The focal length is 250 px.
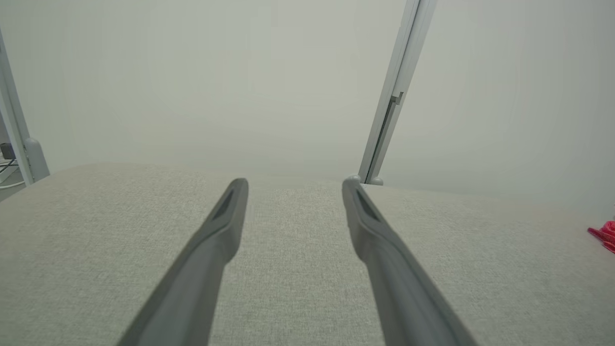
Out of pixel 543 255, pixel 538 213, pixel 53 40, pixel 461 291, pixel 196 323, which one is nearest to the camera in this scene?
pixel 196 323

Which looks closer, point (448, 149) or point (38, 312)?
point (38, 312)

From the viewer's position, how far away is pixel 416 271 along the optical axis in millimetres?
65

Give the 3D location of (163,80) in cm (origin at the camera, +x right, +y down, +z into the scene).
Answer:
(-36.8, -23.8, 61.8)

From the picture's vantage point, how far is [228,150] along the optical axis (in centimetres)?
71.6

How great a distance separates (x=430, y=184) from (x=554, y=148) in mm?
398

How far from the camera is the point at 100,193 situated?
1.073 feet

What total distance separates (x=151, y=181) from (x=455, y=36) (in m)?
0.733

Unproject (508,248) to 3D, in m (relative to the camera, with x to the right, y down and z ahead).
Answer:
(0.273, 0.103, 0.332)

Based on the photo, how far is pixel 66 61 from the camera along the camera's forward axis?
583mm

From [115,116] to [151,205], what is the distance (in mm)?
513

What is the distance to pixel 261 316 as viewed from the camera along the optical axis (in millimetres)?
206

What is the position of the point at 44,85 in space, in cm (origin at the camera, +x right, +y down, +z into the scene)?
(-69.7, -23.2, 60.6)

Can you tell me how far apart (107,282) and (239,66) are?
54.2 cm

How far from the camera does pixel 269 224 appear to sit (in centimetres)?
30.9

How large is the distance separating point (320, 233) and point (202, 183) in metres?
0.207

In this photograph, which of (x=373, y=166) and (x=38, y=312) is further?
(x=373, y=166)

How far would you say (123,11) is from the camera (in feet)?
1.773

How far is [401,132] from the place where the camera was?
2.339 ft

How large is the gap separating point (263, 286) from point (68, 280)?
0.564ft

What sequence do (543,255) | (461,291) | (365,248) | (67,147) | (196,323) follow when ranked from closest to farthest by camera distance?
(196,323)
(365,248)
(461,291)
(543,255)
(67,147)

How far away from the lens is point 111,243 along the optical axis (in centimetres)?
24.9

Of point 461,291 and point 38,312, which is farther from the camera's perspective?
point 461,291
